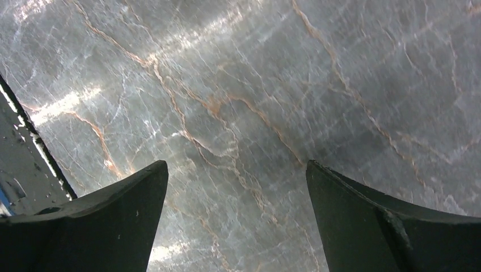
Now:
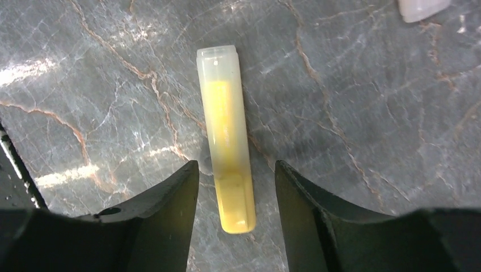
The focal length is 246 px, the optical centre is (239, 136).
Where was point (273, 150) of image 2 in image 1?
[283, 122]
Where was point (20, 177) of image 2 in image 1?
[55, 175]
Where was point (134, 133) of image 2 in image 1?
[145, 122]
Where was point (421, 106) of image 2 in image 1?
[451, 49]
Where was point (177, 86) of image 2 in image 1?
[178, 69]
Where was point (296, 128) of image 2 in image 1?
[305, 95]
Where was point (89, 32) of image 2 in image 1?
[93, 29]
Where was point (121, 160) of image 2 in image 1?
[136, 150]
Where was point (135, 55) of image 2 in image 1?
[135, 44]
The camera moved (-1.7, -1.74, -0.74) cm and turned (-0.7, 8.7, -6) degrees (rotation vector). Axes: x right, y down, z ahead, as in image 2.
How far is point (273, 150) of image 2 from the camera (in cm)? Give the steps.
Same point in image 1: (283, 122)
Lens distortion: small
Corrected for the turn = (283, 122) rotated by (0.7, -8.7, 6) degrees = (247, 122)
Parallax in y = 122 - 150 = -28 px
Pixels from centre = 122 - 136 = -14 px
Depth = (focal length * move down - pixels from centre * move ahead) / parallax = (246 * (-1.74) - (-14) * (-0.74)) / (-28) = (-428.04 - 10.36) / (-28) = -438.4 / (-28) = 15.7 cm
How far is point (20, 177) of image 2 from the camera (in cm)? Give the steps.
Same point in image 1: (55, 175)
Lens distortion: small
Corrected for the turn = (55, 175) rotated by (0.7, -8.7, 6) degrees = (-14, 153)
Parallax in x = -14 - 20 = -34 px
Pixels from centre = -14 - 239 = -253 px
Depth = (focal length * move right - pixels from centre * move ahead) / parallax = (246 * (-1.7) - (-253) * (-0.74)) / (-34) = (-418.2 - 187.22) / (-34) = -605.42 / (-34) = 17.8 cm
